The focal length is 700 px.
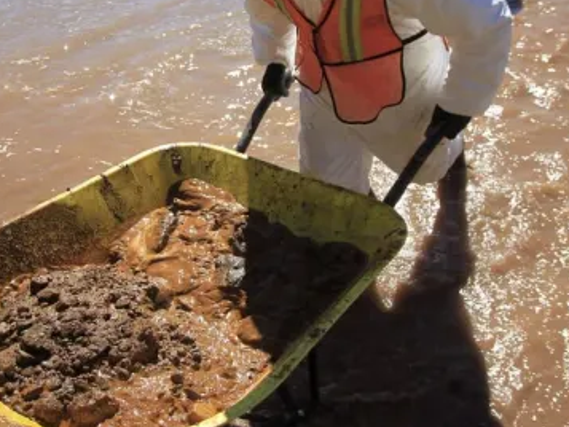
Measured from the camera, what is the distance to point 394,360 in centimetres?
265

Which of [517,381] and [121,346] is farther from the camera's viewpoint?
[517,381]

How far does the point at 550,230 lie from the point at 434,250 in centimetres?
56

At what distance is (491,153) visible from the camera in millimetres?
3853

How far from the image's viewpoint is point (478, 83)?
2.12m

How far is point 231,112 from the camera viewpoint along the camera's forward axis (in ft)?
14.8

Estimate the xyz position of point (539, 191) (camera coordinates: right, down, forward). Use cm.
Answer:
(125, -12, 356)

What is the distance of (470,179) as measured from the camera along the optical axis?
3656mm

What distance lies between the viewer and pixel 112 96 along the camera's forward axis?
481cm

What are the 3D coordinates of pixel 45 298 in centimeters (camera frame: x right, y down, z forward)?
(-69, 24, 203)

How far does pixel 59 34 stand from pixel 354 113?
436 centimetres

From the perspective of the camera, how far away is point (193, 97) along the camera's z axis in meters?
4.71

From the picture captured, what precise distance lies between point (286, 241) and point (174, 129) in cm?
225

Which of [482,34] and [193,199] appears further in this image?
[193,199]

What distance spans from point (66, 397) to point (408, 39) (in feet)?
4.84

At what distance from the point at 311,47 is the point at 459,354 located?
1249mm

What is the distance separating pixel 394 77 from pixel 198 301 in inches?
37.9

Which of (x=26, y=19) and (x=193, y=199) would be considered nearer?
(x=193, y=199)

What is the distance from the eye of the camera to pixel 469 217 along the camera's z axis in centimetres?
339

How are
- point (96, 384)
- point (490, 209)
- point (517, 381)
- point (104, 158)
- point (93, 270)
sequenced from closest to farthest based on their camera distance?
point (96, 384) < point (93, 270) < point (517, 381) < point (490, 209) < point (104, 158)

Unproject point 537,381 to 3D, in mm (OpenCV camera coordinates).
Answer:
(873, 573, 2588)

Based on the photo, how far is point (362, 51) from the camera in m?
2.19

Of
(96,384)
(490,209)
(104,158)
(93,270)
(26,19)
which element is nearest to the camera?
(96,384)
